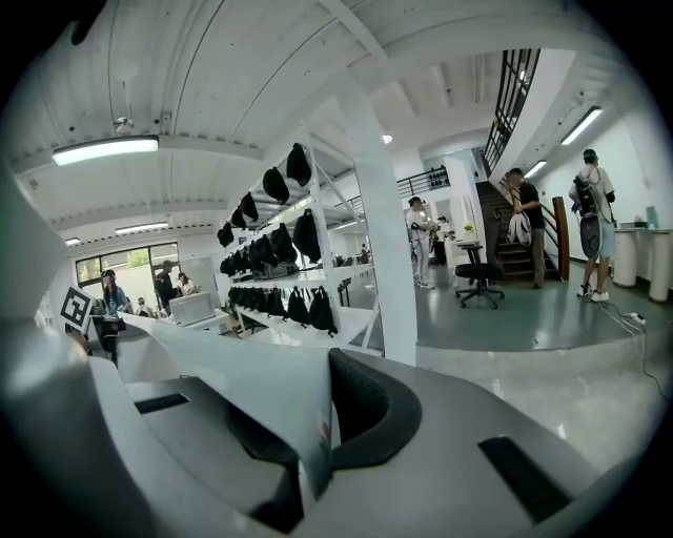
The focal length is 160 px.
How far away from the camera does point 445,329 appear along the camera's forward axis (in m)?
1.270

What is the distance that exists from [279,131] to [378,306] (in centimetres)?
227.0

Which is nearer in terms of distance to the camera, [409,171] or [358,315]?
[358,315]

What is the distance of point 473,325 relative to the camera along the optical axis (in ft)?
3.850

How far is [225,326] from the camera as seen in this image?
1414 mm

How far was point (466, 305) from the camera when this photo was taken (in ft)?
5.188

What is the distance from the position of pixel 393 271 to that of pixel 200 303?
1.771m

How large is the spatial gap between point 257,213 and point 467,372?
2.111 m

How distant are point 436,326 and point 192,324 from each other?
236.7cm

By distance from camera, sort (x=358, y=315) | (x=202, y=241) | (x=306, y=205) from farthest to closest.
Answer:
(x=202, y=241), (x=358, y=315), (x=306, y=205)

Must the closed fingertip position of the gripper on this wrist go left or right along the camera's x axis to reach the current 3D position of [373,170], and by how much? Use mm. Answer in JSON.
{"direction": "right", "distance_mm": 286}

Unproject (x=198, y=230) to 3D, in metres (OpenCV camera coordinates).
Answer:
(-3.880, -1.142, 3.663)

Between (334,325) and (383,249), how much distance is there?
2.009 feet

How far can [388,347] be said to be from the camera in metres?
1.150

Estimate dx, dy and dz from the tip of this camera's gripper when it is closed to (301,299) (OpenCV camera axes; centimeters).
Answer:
(-19.8, 12.9, 85.8)

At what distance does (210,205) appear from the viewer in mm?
2770

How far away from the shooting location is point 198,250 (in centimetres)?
371.6

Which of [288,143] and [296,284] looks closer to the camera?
[296,284]

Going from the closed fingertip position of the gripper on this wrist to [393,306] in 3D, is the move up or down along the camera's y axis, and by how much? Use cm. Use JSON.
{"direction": "down", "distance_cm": 20.4}

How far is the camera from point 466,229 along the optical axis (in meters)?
2.161

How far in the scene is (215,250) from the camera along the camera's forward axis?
4.076 m

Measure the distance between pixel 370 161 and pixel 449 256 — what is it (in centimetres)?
392.5

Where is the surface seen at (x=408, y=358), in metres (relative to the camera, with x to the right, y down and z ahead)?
(0.583, 0.697, 1.100)

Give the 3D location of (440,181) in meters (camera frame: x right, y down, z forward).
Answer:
(4.099, -3.478, 5.060)

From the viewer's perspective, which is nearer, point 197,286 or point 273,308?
point 273,308

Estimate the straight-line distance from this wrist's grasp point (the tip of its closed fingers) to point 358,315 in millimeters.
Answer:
1248

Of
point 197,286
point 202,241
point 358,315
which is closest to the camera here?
point 358,315
